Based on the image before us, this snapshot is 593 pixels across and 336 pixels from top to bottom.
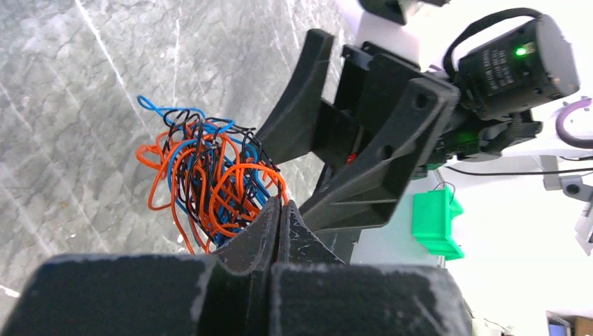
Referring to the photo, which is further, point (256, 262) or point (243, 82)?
point (243, 82)

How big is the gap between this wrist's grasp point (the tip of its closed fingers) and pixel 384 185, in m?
0.081

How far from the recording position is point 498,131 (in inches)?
10.68

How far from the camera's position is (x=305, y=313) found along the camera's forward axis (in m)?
0.030

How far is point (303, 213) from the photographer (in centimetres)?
17.6

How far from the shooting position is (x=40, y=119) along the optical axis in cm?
20.8

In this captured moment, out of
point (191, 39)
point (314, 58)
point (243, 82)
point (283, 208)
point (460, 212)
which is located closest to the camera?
point (283, 208)

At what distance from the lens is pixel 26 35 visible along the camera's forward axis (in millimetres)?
209

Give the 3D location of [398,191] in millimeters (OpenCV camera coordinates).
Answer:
(66, 14, 194)

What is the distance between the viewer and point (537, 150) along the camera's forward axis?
38.4cm

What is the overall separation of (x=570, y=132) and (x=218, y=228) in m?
0.358

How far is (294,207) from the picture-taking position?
5.08 inches

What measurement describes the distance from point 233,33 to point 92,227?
25.7 cm

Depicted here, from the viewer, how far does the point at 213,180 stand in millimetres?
168

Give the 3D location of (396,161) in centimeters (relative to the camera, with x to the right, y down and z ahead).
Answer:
(6.2, -0.5, 18.7)

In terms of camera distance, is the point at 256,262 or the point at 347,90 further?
the point at 347,90

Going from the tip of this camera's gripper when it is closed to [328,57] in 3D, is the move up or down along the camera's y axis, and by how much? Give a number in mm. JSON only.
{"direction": "up", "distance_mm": 98}

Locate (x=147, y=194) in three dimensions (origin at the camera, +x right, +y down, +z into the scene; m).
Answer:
(-0.126, 0.021, 0.256)

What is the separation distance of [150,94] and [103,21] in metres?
0.066

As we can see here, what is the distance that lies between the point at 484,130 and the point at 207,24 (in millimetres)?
301

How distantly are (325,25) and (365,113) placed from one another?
0.381 m

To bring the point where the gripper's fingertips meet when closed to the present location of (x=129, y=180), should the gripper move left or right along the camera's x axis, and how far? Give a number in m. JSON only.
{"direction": "left", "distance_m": 0.131}

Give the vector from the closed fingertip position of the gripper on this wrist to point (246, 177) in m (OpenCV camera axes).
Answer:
(-0.022, -0.013, 0.025)

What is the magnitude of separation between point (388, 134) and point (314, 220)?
67 mm

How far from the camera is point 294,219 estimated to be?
0.111m

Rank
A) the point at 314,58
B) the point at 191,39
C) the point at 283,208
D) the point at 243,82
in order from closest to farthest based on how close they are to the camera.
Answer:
1. the point at 283,208
2. the point at 314,58
3. the point at 191,39
4. the point at 243,82
